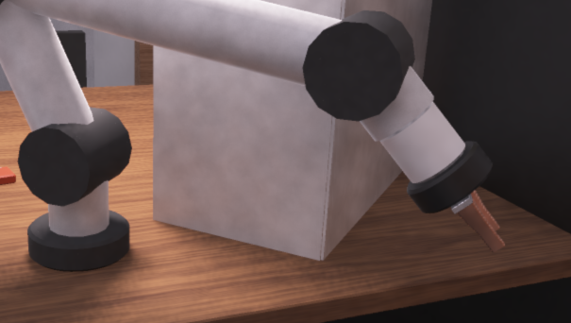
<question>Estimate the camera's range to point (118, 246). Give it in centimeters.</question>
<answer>That's 85.9 cm.</answer>
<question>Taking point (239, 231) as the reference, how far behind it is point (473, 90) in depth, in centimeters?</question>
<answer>It's 25.9 cm farther away.</answer>
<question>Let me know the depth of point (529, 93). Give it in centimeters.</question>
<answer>It's about 109.1 cm away.</answer>
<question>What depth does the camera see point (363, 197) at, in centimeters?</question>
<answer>Roughly 104.3 cm.</answer>
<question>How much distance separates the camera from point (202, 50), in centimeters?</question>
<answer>It's roughly 73.4 cm from the lens.</answer>
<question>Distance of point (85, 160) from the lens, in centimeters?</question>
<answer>Roughly 79.0 cm.</answer>
